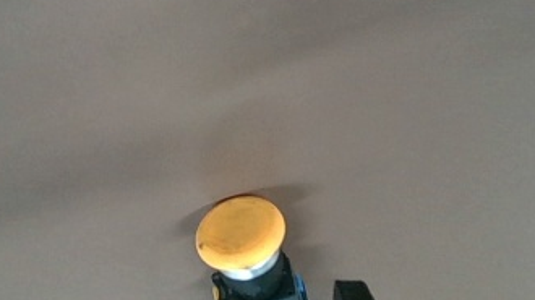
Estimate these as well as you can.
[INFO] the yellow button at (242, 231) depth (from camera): 26.2 centimetres
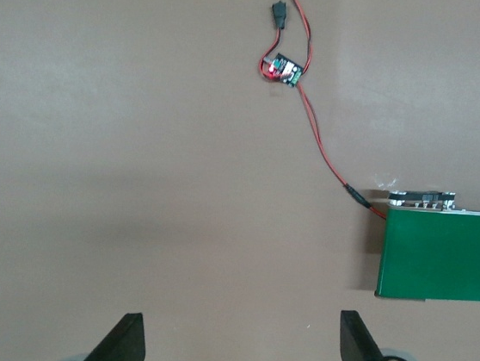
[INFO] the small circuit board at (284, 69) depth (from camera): 53.1 centimetres
